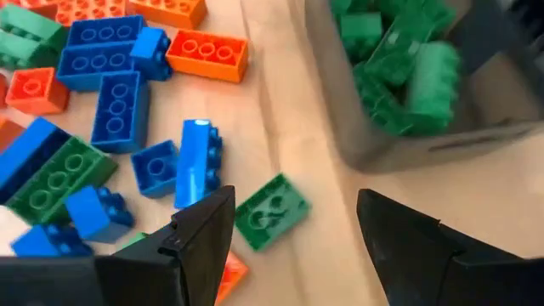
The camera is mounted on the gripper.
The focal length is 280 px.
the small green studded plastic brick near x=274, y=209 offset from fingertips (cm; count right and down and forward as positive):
-1.0, +4.4, +6.8
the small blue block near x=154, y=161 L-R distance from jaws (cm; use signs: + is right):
-9.7
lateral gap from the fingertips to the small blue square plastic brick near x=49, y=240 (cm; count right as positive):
-15.2
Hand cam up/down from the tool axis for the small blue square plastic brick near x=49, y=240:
down
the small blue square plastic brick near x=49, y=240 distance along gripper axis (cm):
4.7
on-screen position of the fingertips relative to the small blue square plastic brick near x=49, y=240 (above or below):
above
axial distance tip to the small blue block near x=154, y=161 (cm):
8.9
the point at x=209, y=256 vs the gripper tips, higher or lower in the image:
lower
